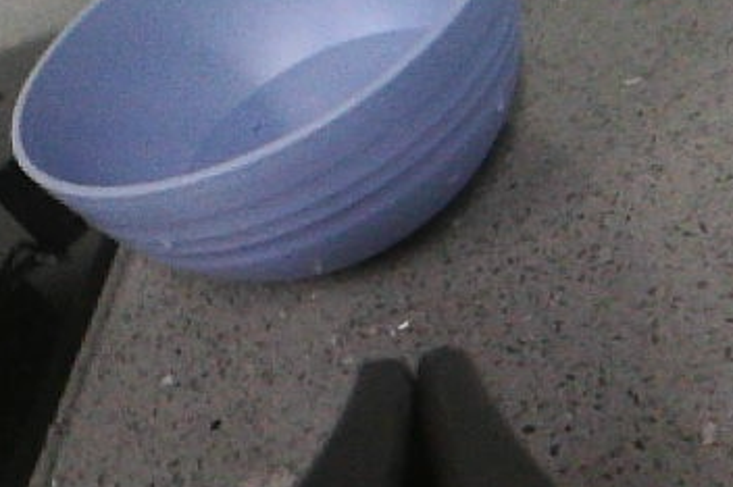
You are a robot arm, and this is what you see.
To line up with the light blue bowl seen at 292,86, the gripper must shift left.
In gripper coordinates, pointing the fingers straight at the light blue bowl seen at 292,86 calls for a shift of 42 mm to the left and 30 mm down.
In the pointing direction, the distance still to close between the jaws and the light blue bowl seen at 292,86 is 237 mm.
